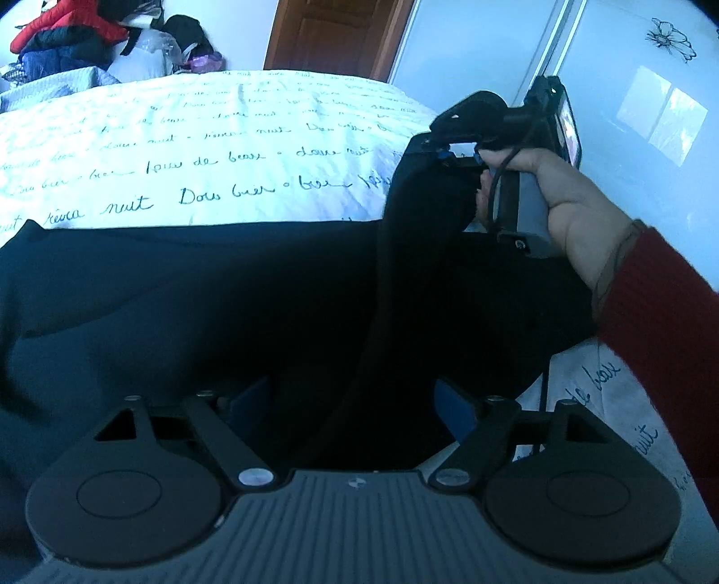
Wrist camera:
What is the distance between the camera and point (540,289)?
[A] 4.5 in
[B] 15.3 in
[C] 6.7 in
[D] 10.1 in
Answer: D
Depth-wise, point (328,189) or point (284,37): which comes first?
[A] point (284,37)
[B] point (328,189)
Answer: B
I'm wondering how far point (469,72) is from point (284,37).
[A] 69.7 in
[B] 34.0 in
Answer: A
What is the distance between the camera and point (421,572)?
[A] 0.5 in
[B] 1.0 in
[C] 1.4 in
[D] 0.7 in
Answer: C
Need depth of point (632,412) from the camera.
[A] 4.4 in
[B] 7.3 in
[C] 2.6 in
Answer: B
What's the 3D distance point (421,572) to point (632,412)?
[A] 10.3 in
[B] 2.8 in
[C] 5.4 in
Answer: A
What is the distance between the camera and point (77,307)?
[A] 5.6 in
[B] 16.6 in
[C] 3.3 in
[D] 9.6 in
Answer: A
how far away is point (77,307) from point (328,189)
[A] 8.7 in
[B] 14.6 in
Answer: A
